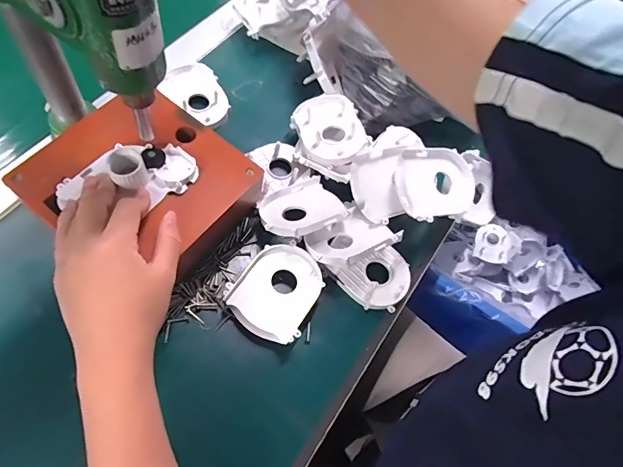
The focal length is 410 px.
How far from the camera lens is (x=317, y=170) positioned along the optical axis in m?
0.42

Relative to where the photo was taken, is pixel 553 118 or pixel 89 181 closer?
pixel 553 118

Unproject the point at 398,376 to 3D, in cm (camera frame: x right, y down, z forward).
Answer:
(10.6, 17.6, 51.1)

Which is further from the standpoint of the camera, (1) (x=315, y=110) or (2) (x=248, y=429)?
(1) (x=315, y=110)

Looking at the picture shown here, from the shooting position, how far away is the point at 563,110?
0.20m

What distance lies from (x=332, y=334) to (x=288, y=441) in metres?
0.10

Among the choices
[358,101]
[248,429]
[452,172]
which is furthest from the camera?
[358,101]

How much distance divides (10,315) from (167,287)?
0.17 meters

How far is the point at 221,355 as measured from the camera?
1.157 feet

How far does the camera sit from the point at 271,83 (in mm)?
484

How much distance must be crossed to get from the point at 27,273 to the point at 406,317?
45.3 centimetres

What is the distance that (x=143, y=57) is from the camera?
0.740ft

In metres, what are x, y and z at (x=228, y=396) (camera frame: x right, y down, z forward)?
(-0.072, 0.140, 0.344)

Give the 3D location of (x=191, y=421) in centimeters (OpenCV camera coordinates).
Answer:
(-9.8, 15.4, 32.4)

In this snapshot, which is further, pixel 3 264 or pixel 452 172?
pixel 452 172

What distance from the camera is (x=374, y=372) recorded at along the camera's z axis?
1.725ft

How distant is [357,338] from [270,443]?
119 millimetres

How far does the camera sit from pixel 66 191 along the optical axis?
305 millimetres

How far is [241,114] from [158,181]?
0.18 meters

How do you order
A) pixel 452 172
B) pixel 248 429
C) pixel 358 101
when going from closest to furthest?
pixel 248 429 < pixel 452 172 < pixel 358 101

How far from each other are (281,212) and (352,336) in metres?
0.13

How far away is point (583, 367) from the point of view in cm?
19.2

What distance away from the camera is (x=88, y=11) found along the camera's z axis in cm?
19.5
